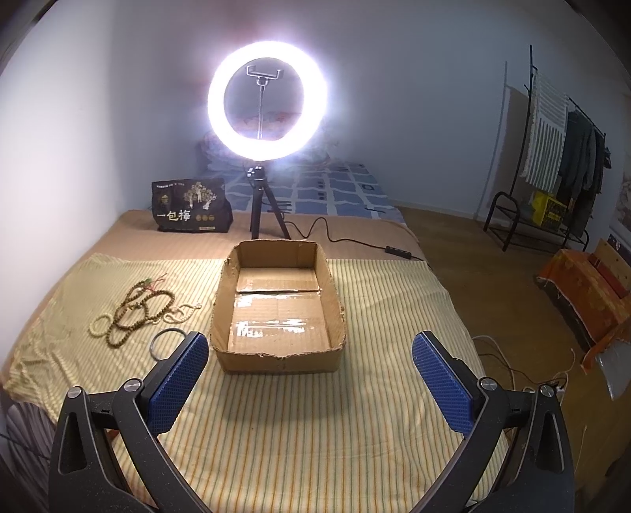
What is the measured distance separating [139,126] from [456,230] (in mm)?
1976

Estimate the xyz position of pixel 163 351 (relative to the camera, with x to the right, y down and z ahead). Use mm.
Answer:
(-226, 137, 305)

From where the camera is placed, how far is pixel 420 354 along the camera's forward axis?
9.7 centimetres

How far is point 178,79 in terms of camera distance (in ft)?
2.466

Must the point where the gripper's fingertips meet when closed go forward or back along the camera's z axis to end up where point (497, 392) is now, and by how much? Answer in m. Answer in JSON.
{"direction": "back", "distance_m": 0.074}

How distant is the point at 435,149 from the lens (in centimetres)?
152.4

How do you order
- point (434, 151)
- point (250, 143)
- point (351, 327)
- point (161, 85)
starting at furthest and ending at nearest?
1. point (434, 151)
2. point (161, 85)
3. point (250, 143)
4. point (351, 327)

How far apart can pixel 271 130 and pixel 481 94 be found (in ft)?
6.237

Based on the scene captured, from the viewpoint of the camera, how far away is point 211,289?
1.426 ft

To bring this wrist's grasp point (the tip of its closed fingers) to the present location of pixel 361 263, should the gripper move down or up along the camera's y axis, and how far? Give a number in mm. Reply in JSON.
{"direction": "up", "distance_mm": 35}

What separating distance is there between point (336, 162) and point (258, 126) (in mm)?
1185

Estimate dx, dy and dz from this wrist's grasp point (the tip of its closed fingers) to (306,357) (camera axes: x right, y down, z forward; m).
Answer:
(-0.006, 0.075, 0.140)

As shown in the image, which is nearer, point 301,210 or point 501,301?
point 301,210

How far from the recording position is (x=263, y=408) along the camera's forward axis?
0.854ft

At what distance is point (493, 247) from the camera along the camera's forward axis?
4.586 feet

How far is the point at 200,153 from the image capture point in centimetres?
115.3

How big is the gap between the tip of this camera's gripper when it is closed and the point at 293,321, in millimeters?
259

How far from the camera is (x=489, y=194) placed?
1639 millimetres

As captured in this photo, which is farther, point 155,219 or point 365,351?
point 155,219

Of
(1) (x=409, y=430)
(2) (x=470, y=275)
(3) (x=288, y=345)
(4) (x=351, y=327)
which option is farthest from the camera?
(2) (x=470, y=275)

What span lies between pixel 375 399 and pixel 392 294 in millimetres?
221

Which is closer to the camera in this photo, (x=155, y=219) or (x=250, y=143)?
(x=250, y=143)

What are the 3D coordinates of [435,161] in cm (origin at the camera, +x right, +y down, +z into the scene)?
(96.8, -77.3, 158.0)

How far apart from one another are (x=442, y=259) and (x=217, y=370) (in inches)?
50.76

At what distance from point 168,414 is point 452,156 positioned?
2069 millimetres

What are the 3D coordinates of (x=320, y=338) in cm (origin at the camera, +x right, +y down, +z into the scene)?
(1.6, 11.5, 35.2)

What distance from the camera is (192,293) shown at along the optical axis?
0.420m
